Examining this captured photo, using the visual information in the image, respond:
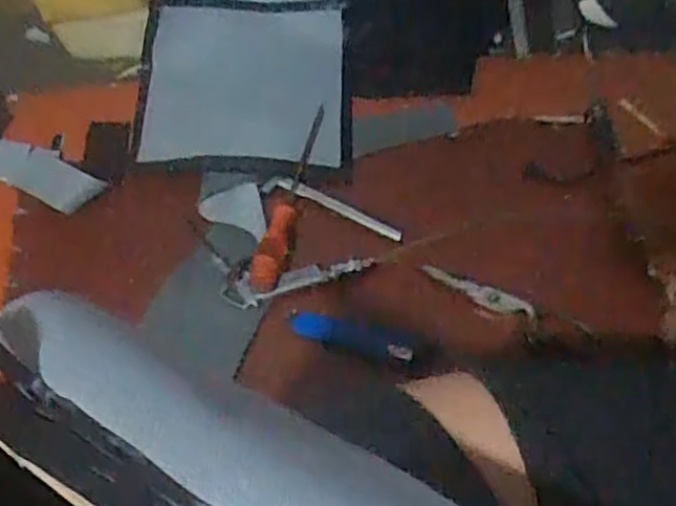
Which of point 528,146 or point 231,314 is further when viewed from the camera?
point 528,146

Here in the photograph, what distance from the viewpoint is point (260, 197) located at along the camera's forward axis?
86.3 centimetres

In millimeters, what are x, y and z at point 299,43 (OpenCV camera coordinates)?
(-53, -279, 1032)

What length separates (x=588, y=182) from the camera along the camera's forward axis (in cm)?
89.2

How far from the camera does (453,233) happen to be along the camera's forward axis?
87.7 centimetres

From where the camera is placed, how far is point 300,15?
1008 mm

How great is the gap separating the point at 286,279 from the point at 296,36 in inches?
15.25

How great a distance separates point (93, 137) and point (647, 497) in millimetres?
690

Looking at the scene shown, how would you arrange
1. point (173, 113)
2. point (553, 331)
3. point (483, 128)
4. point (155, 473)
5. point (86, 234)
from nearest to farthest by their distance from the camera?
1. point (155, 473)
2. point (553, 331)
3. point (86, 234)
4. point (483, 128)
5. point (173, 113)

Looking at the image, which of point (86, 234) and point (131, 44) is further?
point (131, 44)

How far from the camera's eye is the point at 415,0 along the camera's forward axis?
1062mm

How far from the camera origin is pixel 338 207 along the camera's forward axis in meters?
0.85

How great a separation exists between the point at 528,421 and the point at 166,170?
1.770 ft

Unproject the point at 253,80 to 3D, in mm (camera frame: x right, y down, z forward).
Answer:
(-117, -236, 1054)

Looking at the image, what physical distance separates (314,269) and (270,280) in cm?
4.8

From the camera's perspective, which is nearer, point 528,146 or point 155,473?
point 155,473

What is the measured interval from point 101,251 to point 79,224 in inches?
1.54

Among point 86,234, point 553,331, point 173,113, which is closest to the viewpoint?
point 553,331

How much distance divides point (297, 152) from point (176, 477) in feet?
3.05

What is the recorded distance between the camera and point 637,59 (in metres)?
1.06

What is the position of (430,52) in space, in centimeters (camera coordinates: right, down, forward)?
(13.5, -29.3, 114.7)

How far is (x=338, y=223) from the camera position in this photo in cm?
83.8

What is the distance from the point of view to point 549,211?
0.87 meters
